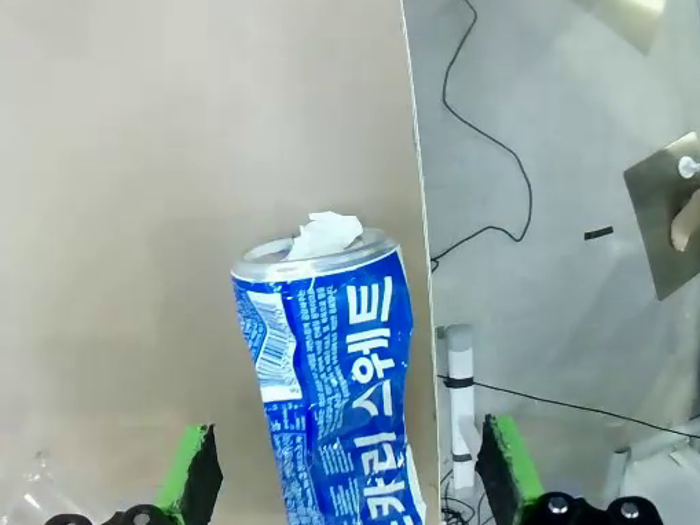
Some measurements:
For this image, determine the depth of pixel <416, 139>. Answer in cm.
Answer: 17.1
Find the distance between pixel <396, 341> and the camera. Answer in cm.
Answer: 14.5
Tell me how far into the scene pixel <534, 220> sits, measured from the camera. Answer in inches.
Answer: 42.9
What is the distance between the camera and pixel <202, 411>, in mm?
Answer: 186
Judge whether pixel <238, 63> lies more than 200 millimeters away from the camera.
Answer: No
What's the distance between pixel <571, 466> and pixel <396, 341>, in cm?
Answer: 141.8
